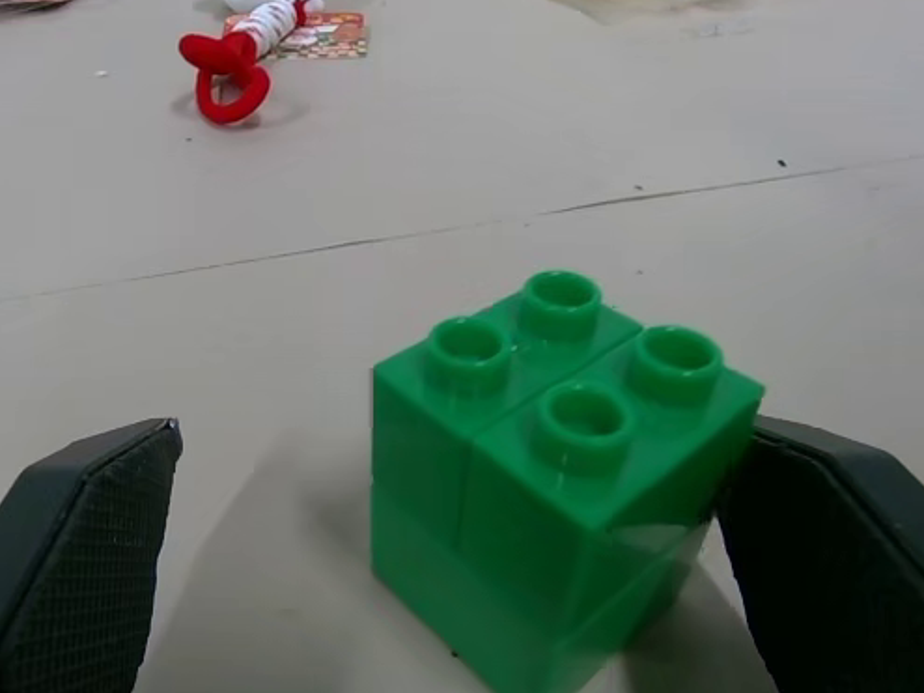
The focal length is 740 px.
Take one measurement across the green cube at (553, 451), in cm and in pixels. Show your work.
Actual size ≈ 4.8 cm
Opposite edges: (405, 603), (676, 327)
Apparent size = √((676 - 405)² + (603 - 327)²) = 387 px
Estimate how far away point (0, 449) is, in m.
0.121
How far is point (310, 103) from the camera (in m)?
0.257
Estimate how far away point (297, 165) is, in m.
0.217
